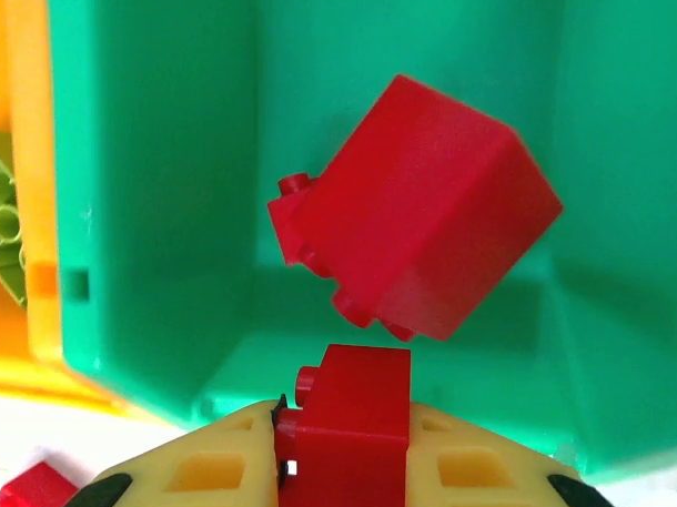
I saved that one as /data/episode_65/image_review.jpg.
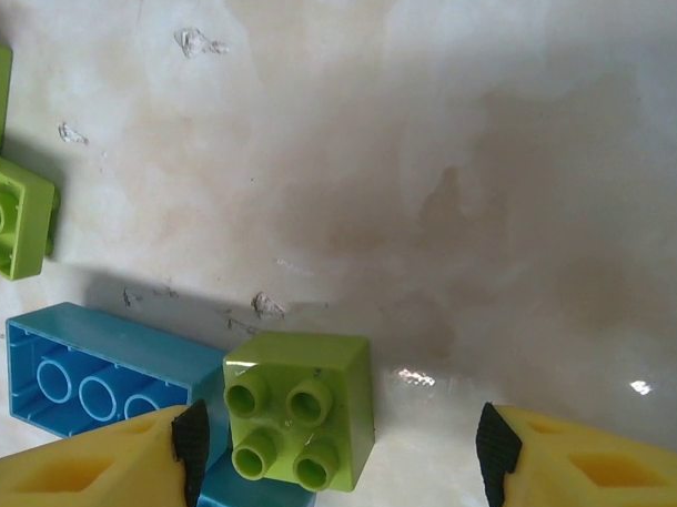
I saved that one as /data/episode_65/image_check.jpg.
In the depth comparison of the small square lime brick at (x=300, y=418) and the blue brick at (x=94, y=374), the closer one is the small square lime brick.
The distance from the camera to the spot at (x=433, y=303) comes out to 105 millimetres.
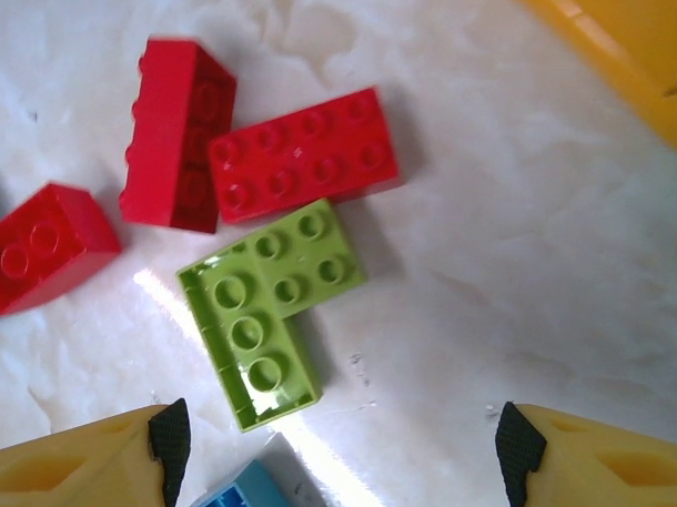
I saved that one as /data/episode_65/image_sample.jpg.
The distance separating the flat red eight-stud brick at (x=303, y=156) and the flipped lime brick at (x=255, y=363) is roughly 76 millimetres.
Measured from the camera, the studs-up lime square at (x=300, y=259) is 147 millimetres away.
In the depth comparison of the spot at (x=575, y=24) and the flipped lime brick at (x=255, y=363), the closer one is the spot at (x=575, y=24).
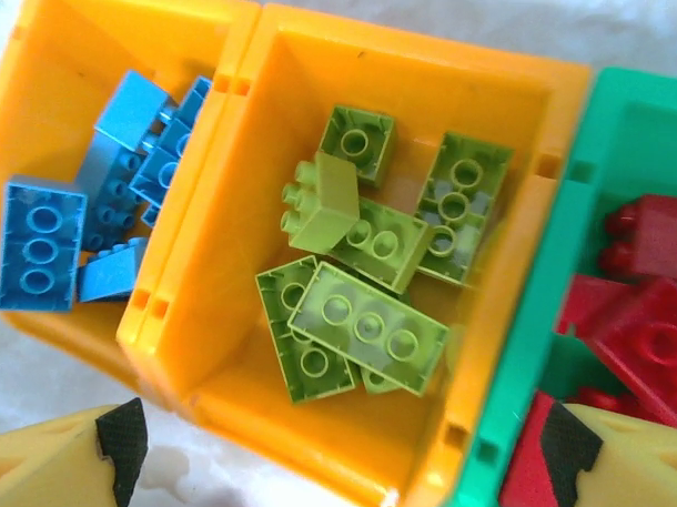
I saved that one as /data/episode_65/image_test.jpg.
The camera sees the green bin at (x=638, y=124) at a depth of 141 millimetres.
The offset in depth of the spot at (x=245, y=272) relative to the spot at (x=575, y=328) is 38 millimetres.
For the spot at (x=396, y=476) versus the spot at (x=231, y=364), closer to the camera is the spot at (x=396, y=476).
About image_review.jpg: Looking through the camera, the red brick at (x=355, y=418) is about 72 millimetres away.
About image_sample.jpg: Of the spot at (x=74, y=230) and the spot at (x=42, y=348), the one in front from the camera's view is the spot at (x=74, y=230).
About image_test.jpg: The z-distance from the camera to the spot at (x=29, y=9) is 200 millimetres.
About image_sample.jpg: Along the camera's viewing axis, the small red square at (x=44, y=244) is 166 millimetres out.
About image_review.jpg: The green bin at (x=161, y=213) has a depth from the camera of 102 millimetres.
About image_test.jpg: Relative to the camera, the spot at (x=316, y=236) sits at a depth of 188 millimetres.
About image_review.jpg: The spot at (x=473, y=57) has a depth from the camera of 138 millimetres.
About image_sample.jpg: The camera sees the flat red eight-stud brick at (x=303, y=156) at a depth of 148 millimetres.
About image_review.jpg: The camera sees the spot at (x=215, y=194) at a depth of 127 millimetres.
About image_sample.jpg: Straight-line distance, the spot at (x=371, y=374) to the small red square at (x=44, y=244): 134 millimetres.
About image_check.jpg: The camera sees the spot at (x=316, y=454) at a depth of 97 millimetres.
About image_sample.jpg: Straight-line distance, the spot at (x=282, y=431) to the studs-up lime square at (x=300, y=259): 70 millimetres.
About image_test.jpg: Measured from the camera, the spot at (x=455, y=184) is 194 millimetres away.
